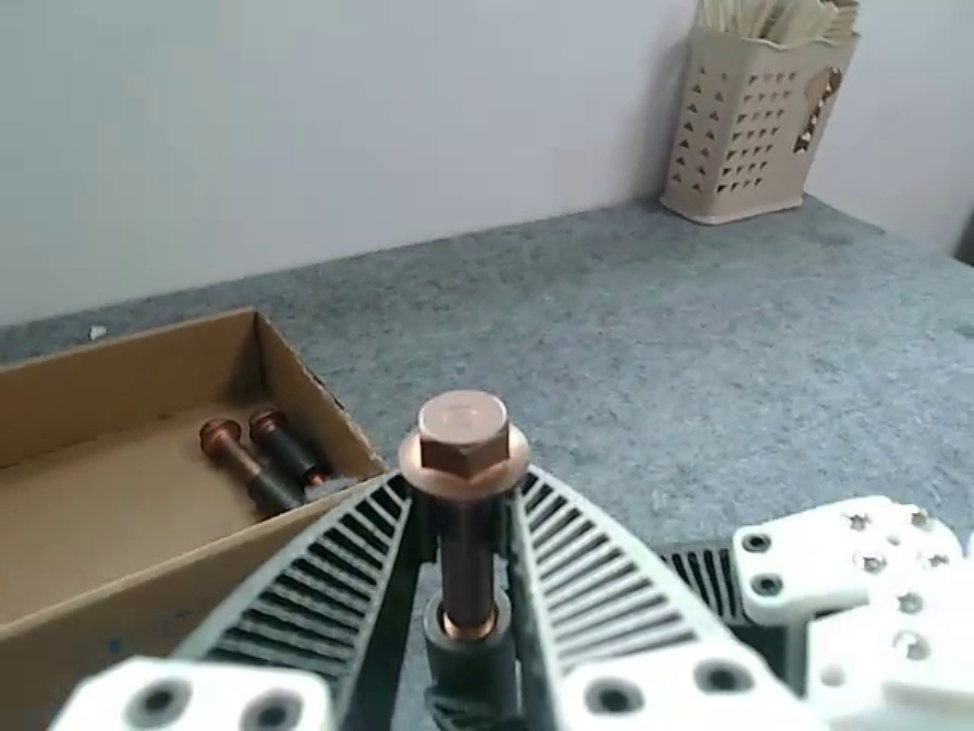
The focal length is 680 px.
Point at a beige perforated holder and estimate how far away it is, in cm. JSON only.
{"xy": [760, 114], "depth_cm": 58.7}
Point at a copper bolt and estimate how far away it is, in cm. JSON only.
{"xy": [464, 442], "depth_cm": 10.9}
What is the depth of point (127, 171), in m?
0.417
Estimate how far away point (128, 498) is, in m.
0.317
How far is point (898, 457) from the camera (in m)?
0.378
